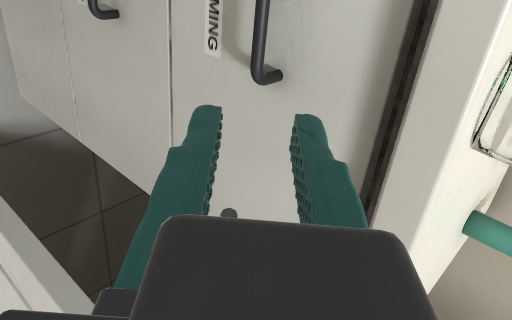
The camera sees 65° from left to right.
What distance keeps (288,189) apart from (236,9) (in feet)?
0.530

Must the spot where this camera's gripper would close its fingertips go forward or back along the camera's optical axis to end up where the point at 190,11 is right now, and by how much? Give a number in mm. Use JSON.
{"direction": "forward", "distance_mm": 206}

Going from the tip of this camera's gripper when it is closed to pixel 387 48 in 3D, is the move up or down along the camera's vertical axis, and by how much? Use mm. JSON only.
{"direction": "up", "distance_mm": 59}

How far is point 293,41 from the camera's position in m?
0.308

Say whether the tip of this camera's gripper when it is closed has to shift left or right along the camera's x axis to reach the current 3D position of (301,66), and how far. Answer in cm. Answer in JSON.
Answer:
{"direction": "right", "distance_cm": 3.5}

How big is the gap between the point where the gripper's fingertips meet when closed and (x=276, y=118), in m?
0.180

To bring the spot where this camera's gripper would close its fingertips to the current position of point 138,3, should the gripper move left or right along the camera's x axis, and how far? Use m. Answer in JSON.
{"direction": "left", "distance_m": 0.124}

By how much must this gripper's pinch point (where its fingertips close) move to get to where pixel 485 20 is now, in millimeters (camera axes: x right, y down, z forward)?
(114, -56, 32)

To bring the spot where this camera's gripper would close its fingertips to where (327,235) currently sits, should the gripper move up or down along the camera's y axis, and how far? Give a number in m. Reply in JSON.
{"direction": "down", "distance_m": 0.023}

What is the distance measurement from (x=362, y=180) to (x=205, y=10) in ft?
0.666

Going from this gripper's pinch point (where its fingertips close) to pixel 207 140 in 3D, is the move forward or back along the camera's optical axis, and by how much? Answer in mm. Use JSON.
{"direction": "back", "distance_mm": 32}

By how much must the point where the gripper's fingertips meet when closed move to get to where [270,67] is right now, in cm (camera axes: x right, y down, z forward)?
(1.2, -6.3, 16.3)

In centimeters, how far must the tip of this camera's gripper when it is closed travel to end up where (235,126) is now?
21.9

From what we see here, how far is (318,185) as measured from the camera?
119 mm

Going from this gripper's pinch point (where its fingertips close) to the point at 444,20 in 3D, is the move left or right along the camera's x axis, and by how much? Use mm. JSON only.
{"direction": "right", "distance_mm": 99}

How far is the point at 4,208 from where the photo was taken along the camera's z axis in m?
0.594

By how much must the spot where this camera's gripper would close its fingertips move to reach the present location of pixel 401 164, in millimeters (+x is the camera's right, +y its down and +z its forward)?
(93, 16, 89)

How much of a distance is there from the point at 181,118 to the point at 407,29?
0.262 m

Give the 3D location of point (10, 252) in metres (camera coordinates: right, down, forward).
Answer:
(-0.338, 0.127, 0.554)

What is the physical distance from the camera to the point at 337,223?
0.338ft
